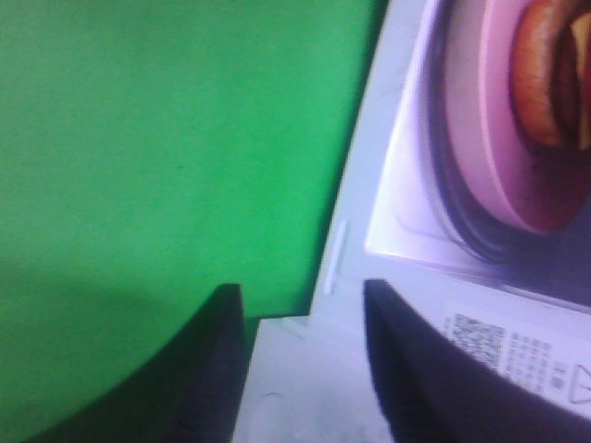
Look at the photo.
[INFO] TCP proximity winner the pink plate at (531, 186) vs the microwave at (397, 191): The microwave.
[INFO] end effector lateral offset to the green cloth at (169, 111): 5.3 cm to the left.
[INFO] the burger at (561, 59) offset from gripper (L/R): 16.3 cm to the right.
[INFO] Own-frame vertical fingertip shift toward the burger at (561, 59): Up.
